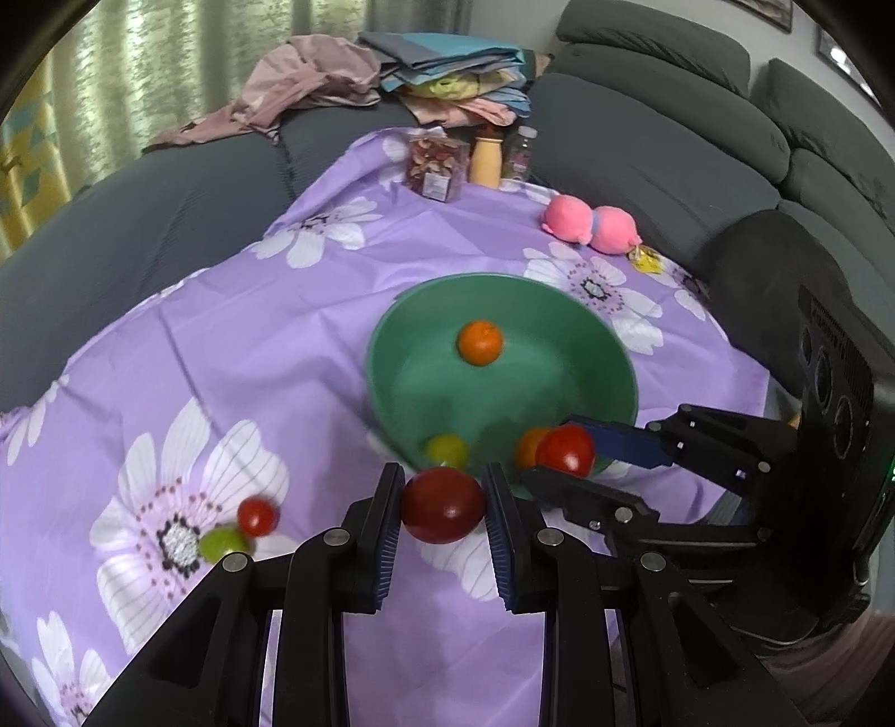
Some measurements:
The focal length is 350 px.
Query: Would a depth camera at this viewpoint give the orange located at (480, 341) a lesser depth reading than the dark red tomato located at (442, 503)?
Result: no
Query: Suppose a person claims the dark red tomato located at (442, 503) is farther from the lens than the orange located at (480, 341). Is that person right or wrong?
Result: wrong
